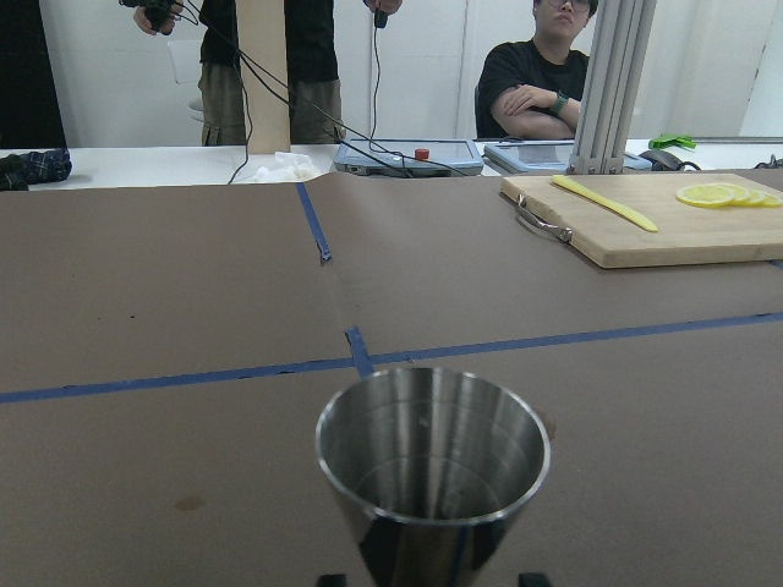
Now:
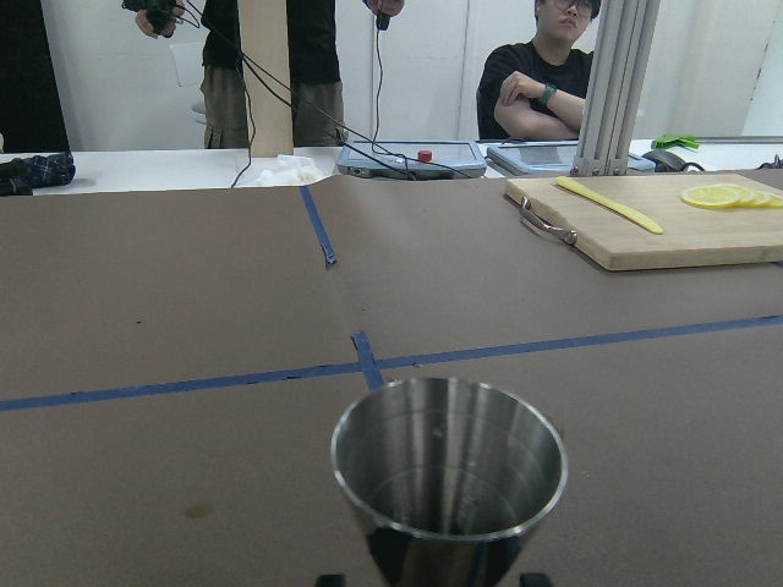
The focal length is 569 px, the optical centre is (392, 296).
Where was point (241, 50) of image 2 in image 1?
[239, 48]
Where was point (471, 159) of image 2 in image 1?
[468, 158]
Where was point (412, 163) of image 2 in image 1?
[409, 161]
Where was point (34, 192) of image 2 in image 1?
[30, 188]
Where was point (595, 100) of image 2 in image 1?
[591, 99]
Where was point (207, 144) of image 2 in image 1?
[204, 142]
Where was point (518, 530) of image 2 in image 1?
[500, 514]
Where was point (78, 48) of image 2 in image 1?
[76, 44]
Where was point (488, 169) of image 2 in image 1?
[485, 167]
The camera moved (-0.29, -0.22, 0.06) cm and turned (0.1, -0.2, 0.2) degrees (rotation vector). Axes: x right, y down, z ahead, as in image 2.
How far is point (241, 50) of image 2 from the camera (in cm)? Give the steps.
Same point in image 1: (239, 48)
Lens distortion: small
Corrected for the turn = (239, 48) rotated by (-0.1, 0.2, -0.2) degrees = (240, 50)
Shift in x = 240 - 241 = -1 px, too small to triangulate
Depth by eye ≈ 115.4 cm
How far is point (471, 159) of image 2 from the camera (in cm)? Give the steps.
Same point in image 1: (468, 158)
Lens distortion: small
Corrected for the turn = (468, 158) rotated by (-0.1, 0.2, -0.2) degrees = (470, 159)
Shift in x = 470 - 471 = -1 px, too small to triangulate
Depth by eye ≈ 114.8 cm
